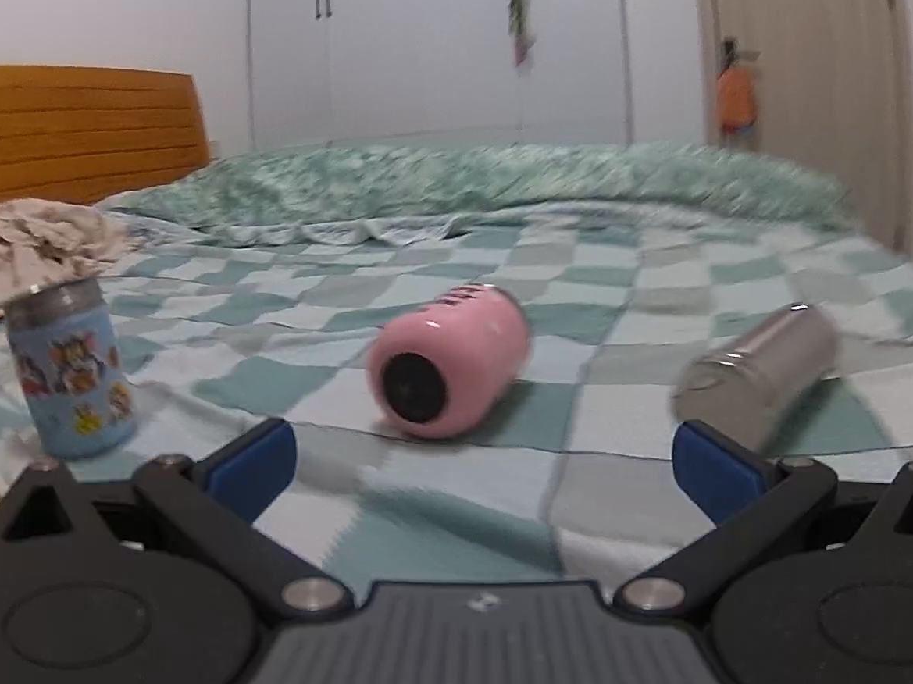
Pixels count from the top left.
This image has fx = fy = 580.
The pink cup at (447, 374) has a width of 79mm.
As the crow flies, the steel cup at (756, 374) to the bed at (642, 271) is 498mm.
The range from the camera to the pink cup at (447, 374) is 336mm.
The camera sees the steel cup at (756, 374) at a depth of 289mm.
